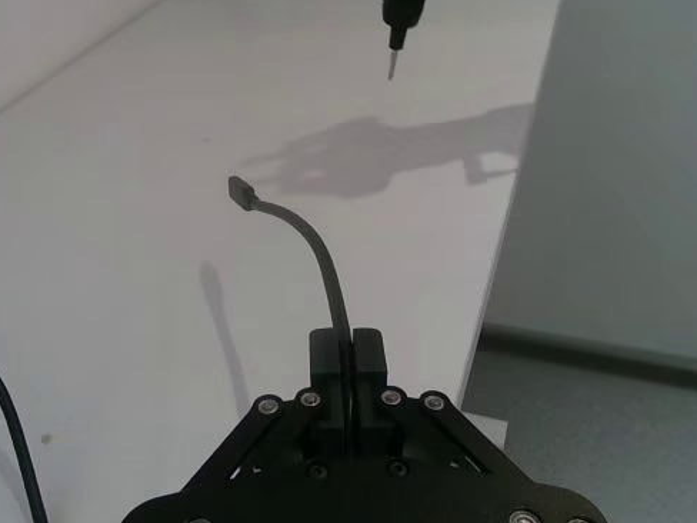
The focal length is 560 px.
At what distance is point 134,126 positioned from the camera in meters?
0.482

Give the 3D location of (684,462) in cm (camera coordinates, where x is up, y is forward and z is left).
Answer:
(-31.2, 87.4, -52.2)

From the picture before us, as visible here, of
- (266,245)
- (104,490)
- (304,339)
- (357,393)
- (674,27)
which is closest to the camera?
(357,393)

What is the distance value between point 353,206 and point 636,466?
773 millimetres

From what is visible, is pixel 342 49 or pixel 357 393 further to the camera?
pixel 342 49

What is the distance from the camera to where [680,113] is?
729 mm

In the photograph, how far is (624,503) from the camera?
32.87 inches

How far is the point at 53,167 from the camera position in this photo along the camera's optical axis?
0.448 metres

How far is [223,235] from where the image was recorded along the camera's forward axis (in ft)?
1.149

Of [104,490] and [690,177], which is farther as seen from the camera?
[690,177]

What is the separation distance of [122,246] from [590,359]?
0.921 metres

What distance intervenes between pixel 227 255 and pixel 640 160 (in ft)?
2.155

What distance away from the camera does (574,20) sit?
0.701m

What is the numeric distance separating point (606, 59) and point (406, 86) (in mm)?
385

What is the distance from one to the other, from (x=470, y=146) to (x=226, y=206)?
0.559 ft

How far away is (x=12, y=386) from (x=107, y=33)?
556 millimetres

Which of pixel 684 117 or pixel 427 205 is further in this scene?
pixel 684 117

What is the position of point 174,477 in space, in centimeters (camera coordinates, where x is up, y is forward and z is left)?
(-9.0, 22.8, 7.2)

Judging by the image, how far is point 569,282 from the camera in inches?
36.53

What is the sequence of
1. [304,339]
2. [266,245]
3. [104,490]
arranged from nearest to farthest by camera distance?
[104,490]
[304,339]
[266,245]

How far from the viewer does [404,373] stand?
0.258 meters

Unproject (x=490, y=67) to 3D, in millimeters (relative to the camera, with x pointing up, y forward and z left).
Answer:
(160, 476, -117)

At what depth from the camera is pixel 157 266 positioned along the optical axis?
33.5 centimetres
